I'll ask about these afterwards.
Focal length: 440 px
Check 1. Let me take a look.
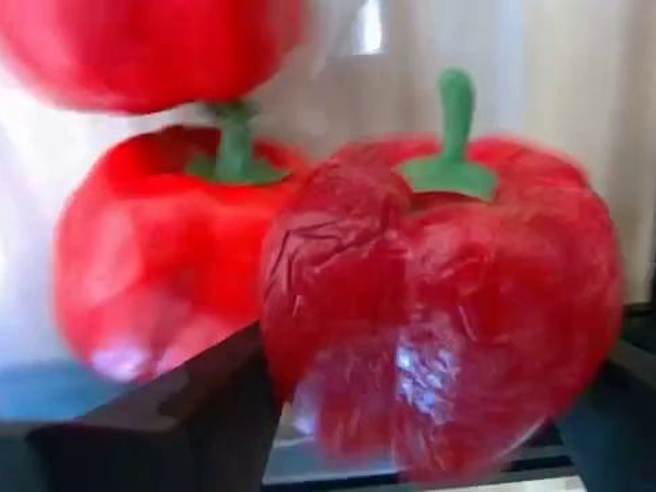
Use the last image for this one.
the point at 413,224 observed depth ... 6.3 cm
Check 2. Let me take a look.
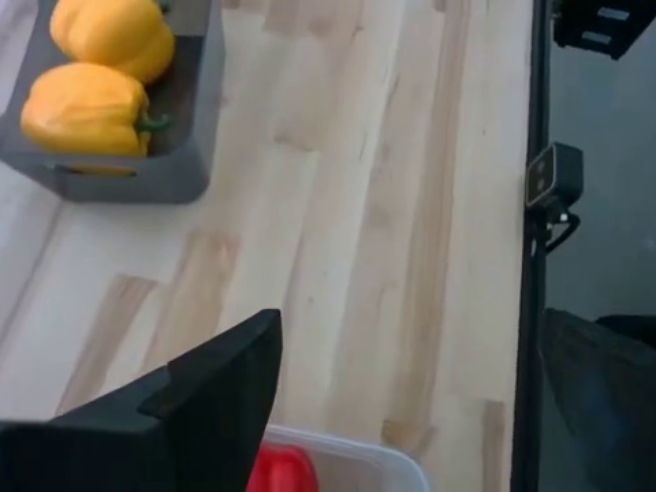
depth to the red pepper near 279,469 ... 24.9 cm
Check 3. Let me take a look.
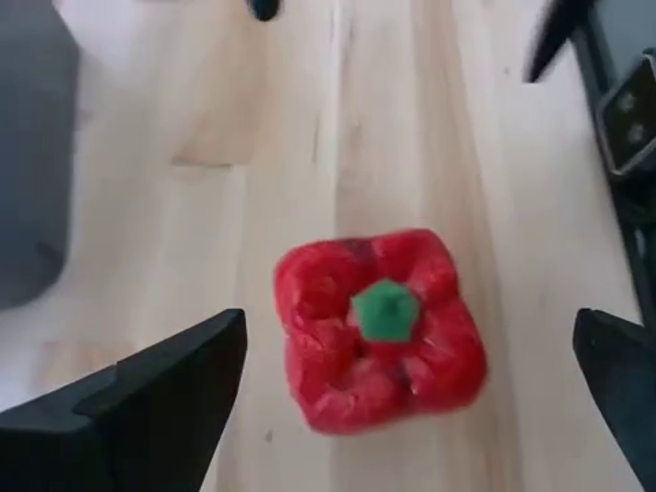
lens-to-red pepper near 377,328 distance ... 13.5 cm
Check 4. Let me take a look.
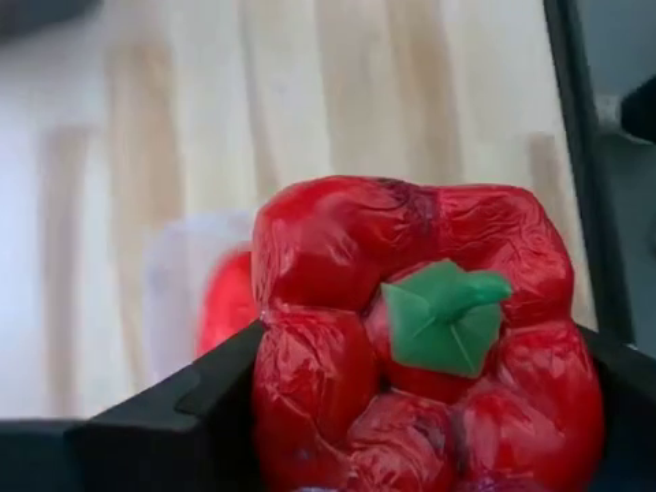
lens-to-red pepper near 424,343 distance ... 7.3 cm
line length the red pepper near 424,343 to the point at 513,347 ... 1.6 cm
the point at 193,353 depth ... 26.5 cm
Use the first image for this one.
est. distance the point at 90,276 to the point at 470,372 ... 10.0 cm
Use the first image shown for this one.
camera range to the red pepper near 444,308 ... 6.1 cm
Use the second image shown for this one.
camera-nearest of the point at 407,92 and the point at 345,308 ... the point at 345,308
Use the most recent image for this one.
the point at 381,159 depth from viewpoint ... 26.5 cm
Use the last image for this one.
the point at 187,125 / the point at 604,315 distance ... 27.4 cm
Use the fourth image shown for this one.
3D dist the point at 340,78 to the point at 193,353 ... 18.6 cm
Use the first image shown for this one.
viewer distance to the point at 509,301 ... 6.0 cm
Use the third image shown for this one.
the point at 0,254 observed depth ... 18.9 cm
